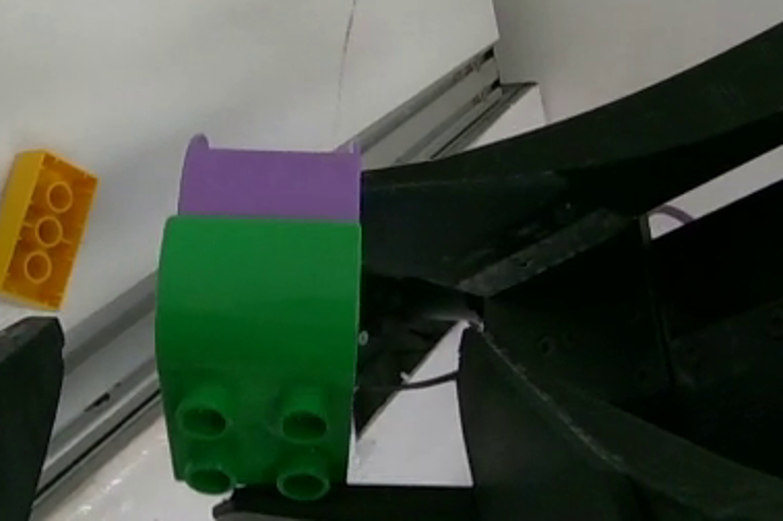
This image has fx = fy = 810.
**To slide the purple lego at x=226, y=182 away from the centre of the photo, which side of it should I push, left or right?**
Right.

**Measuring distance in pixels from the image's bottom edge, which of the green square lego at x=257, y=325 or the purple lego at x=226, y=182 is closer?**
The green square lego.

